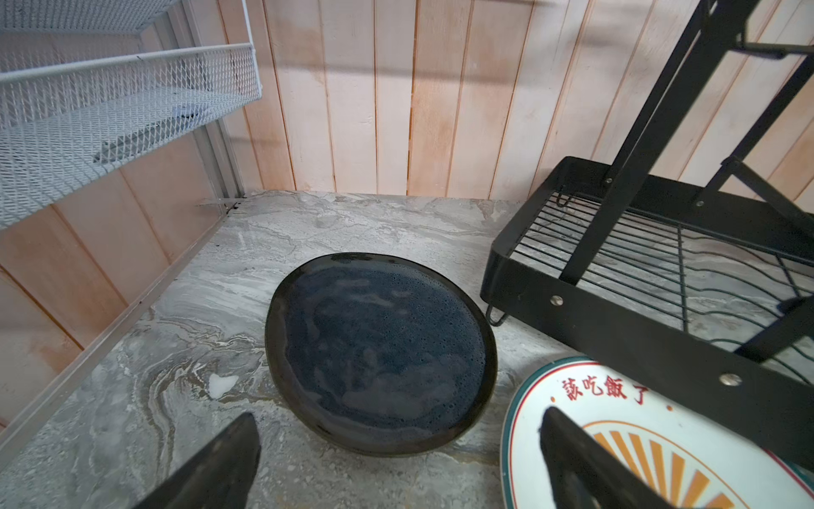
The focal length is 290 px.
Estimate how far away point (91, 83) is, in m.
0.171
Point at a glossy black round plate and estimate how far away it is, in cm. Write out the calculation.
Pixel: (383, 356)
Edges: (266, 354), (496, 354)
Apparent span = 496 - 266 = 230 px
Real span ~ 17.3 cm
Depth = focal length * real span / apparent span = 290 * 17.3 / 230 = 21.8 cm
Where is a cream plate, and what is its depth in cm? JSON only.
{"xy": [702, 465], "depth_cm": 17.7}
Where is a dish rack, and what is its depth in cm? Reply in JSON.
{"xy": [662, 272], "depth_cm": 32.7}
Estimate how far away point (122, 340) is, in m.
0.237
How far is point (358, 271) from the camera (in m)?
0.287
